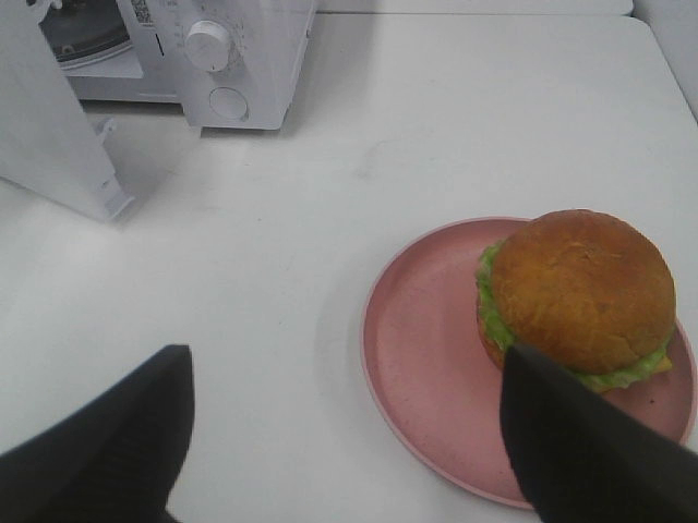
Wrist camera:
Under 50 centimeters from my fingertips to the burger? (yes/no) yes
